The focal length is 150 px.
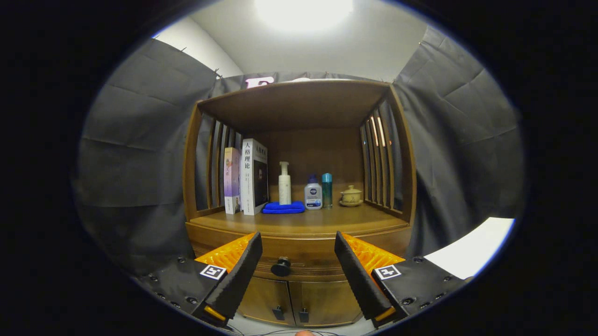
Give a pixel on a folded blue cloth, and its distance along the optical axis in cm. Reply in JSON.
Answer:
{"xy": [278, 206], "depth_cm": 47.0}

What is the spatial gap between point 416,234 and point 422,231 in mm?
65

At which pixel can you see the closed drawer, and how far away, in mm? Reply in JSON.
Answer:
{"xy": [299, 267], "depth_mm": 265}

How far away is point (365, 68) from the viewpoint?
196.1cm

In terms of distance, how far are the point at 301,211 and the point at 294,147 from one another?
12.78 inches

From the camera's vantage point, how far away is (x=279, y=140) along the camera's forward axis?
66.1 centimetres

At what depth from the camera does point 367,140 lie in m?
0.552

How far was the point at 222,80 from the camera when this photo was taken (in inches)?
46.53

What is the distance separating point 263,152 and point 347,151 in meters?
0.347

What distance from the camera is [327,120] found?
55.3 cm

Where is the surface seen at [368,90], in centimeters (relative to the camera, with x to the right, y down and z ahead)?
(17.7, -26.0, 33.1)

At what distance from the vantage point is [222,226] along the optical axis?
310 mm

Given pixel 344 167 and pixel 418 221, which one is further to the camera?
pixel 418 221

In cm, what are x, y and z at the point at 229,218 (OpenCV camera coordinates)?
(-20.9, 14.3, 38.3)

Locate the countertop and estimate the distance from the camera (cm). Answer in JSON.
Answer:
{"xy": [299, 221], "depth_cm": 37.0}

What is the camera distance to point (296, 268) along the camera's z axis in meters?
0.264

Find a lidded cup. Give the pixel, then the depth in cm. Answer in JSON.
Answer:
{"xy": [351, 196], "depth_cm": 51.5}

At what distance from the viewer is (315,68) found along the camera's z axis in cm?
222.5

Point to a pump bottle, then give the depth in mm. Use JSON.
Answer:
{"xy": [284, 184], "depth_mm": 534}

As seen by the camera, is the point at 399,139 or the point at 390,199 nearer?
the point at 399,139

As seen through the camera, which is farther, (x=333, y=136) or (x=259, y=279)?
(x=333, y=136)

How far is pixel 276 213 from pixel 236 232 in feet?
0.593
